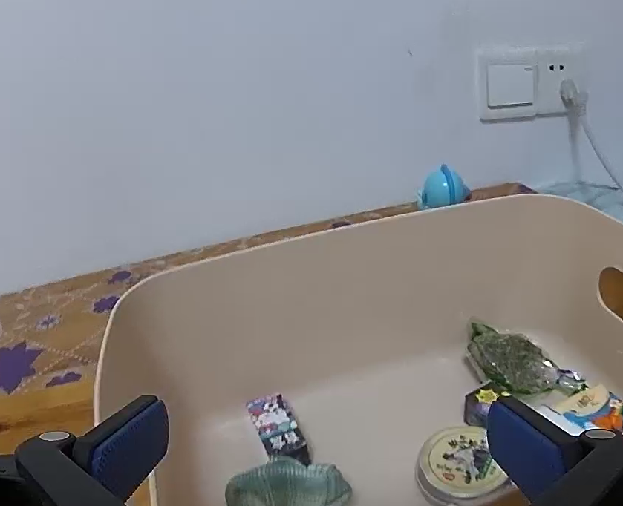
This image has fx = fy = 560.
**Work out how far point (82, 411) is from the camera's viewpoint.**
38.5 centimetres

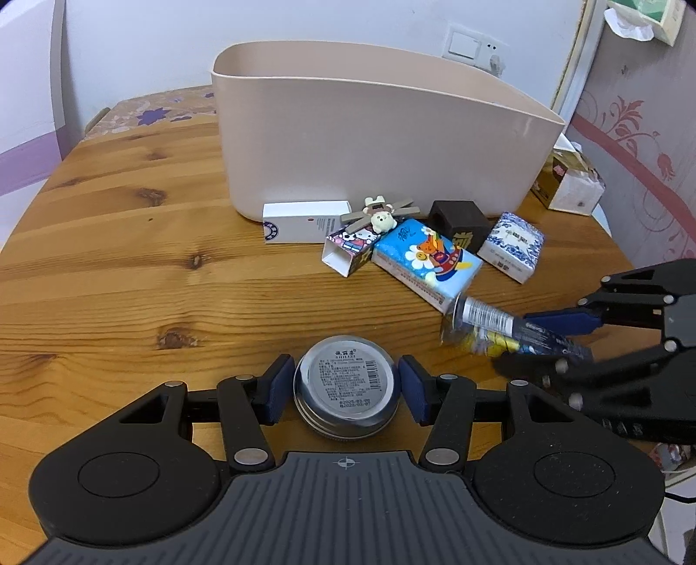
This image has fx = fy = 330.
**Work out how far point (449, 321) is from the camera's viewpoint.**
18.9 centimetres

